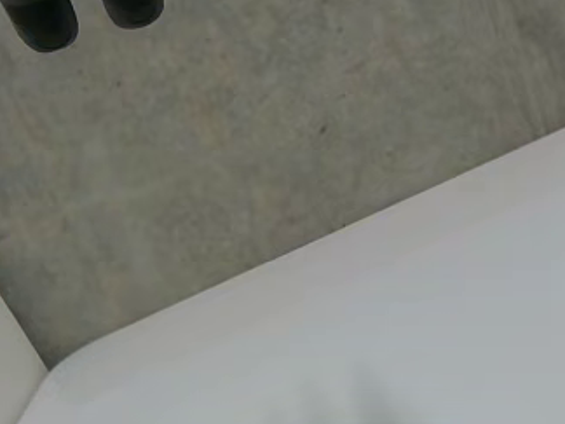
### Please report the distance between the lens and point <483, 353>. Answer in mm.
About 370 mm.

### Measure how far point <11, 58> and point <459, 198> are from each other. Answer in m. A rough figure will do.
Around 0.43 m.

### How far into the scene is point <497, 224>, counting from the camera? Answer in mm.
Looks like 535 mm.

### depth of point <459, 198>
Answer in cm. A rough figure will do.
I'd say 63 cm.

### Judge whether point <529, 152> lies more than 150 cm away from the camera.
no

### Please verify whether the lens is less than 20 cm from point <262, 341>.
no

